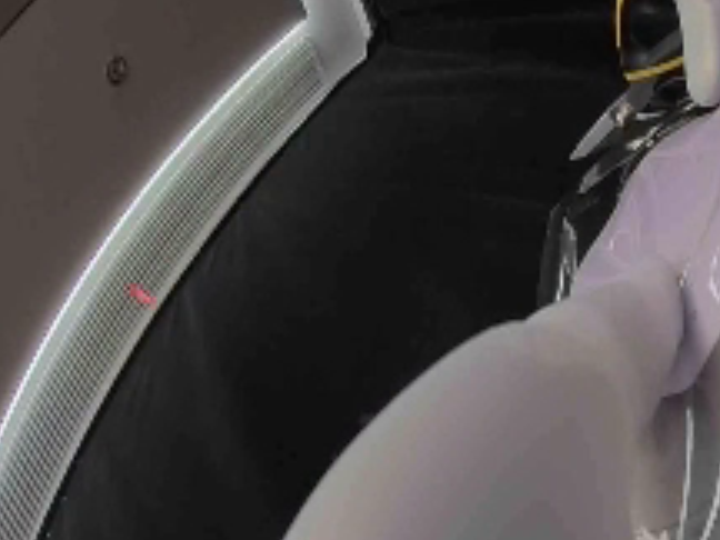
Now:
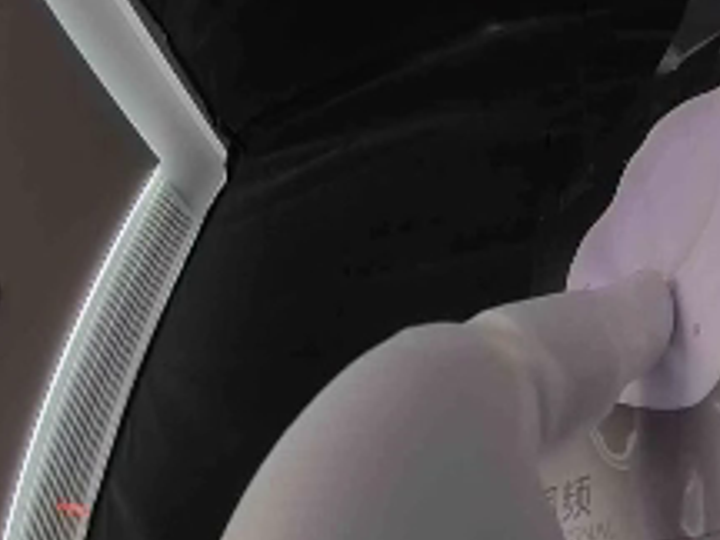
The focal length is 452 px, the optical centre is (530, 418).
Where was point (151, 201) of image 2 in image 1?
[289, 49]
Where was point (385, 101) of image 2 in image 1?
[534, 39]
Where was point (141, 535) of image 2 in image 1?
[201, 347]
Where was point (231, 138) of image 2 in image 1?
[379, 21]
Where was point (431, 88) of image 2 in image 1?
[582, 42]
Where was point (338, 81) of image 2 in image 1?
[494, 4]
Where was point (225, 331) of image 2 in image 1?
[330, 193]
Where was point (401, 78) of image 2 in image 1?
[555, 23]
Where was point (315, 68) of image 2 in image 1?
out of view
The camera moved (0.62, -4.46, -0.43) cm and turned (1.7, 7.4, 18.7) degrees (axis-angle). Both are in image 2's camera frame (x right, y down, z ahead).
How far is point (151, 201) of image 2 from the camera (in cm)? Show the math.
Match in image 1: (289, 49)
Lens distortion: too large to triangulate
Depth ≈ 87.2 cm
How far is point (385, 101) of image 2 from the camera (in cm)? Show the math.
Match in image 1: (534, 39)
Lens distortion: too large to triangulate
Depth ≈ 98.0 cm
